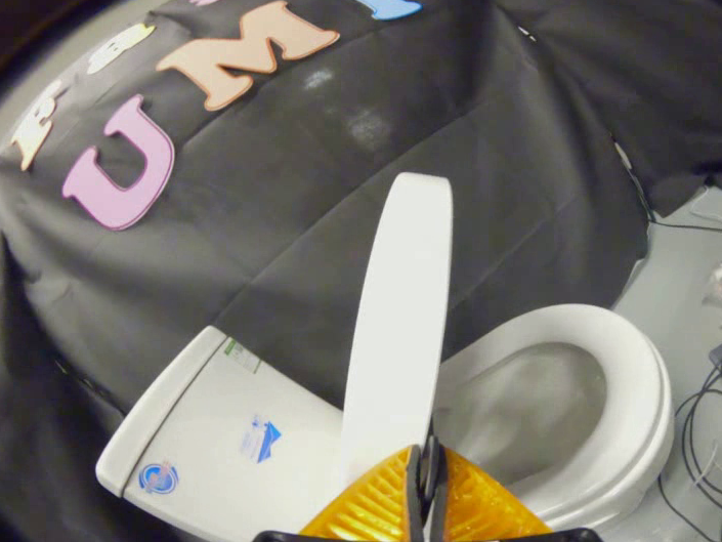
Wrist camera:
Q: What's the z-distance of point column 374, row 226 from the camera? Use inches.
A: 27.2 inches
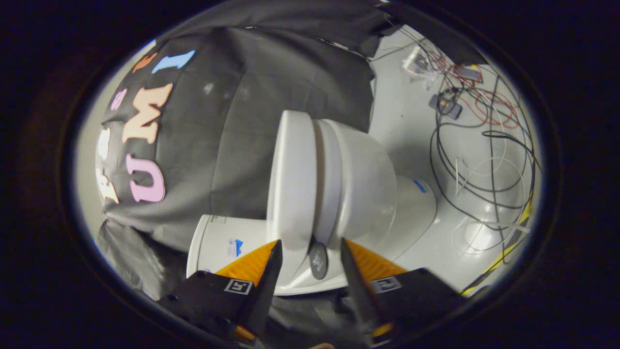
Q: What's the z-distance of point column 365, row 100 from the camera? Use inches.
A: 27.0 inches
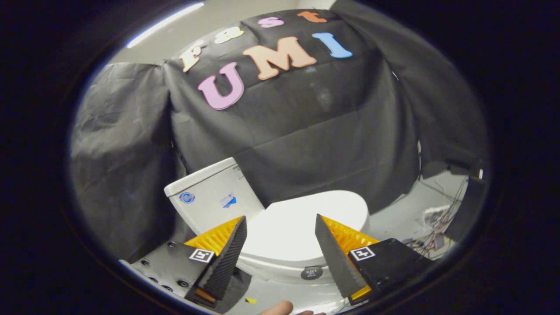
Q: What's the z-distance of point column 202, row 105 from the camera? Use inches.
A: 29.1 inches
